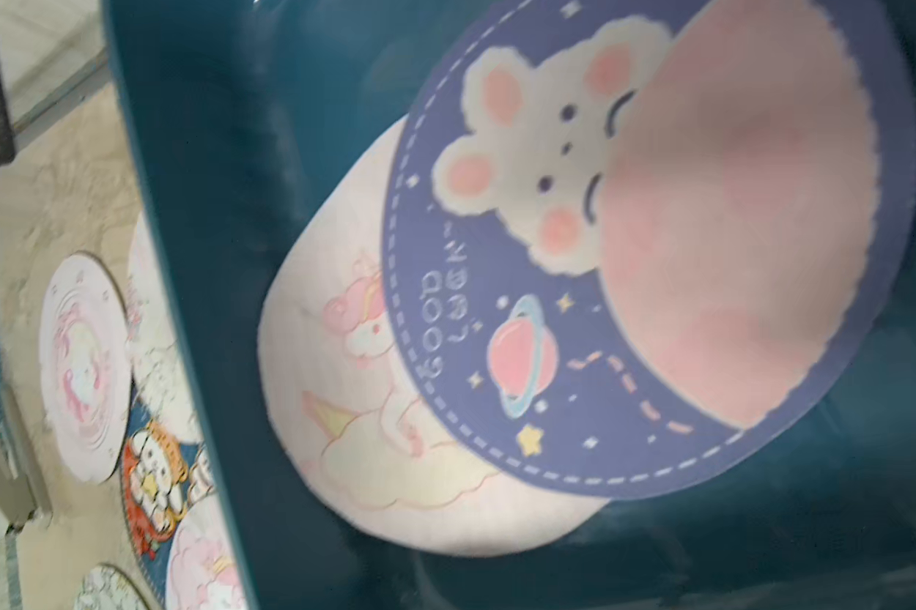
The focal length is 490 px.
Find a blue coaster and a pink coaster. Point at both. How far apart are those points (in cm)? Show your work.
Blue coaster: at (638, 231), depth ≈ 15.9 cm
Pink coaster: at (341, 412), depth ≈ 22.5 cm
Offset across the image ≈ 12.6 cm
Depth offset = 22.5 - 15.9 = 6.6 cm
Straight-line distance = √(offset across the image² + depth offset²) = √(12.6² + 6.6²) = 14.2 cm
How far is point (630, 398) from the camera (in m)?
0.165
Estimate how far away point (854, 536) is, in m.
0.140
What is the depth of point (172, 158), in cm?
22.2
